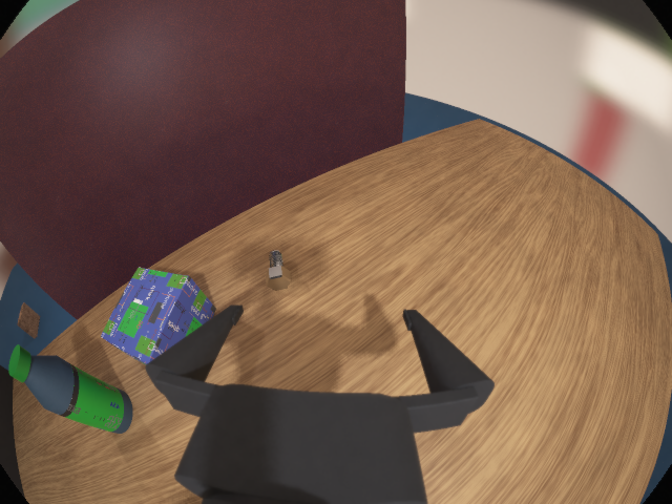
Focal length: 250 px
Q: Order the box near (x=156, y=314) and the point at (x=207, y=276) by distance to the camera: which is closest? Use a full sentence.
A: Of the two, the box near (x=156, y=314) and the point at (x=207, y=276), the one nearest the camera is the box near (x=156, y=314).
Q: Order the point at (x=159, y=48) and the bolt near (x=277, y=272) by distance to the camera: which is closest? Use a full sentence.
A: Of the two, the point at (x=159, y=48) and the bolt near (x=277, y=272), the one nearest the camera is the bolt near (x=277, y=272).
Q: Order the point at (x=532, y=160) and the point at (x=585, y=309) by distance to the camera: which is closest? Use a full sentence.
A: Of the two, the point at (x=532, y=160) and the point at (x=585, y=309), the one nearest the camera is the point at (x=585, y=309).
Q: Determine the distance from the box near (x=156, y=314) to the bolt near (x=277, y=272). Answer in cm. Use a full sentence.
A: The actual distance between the box near (x=156, y=314) and the bolt near (x=277, y=272) is close to 13.4 centimeters.
